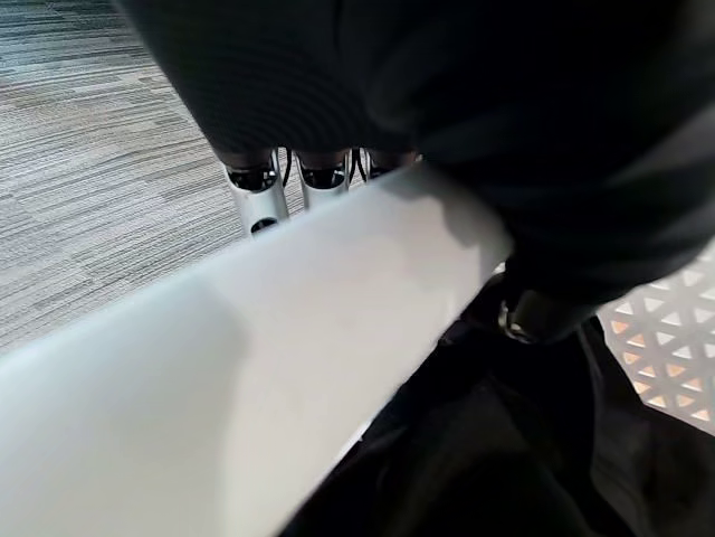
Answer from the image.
From this vantage point, how far off is the point at (419, 198)? (Unit: mm) Leave out the unit.
73
Please tell me the depth of the point at (453, 253) as seen from the camera. (Unit: mm) Leave out the unit.
71
Estimate the real-world distance between the point at (231, 94) and the point at (419, 198). (Unit: mm) Leave out the unit.
43
How far is the point at (337, 231) from where the picture was taken? (Unit: mm) Leave out the unit.
67
Which one is more distant from the lens: the point at (122, 91) or the point at (231, 94)?
point at (122, 91)
the depth at the point at (454, 231)? (Unit: mm) Leave out the unit.
72
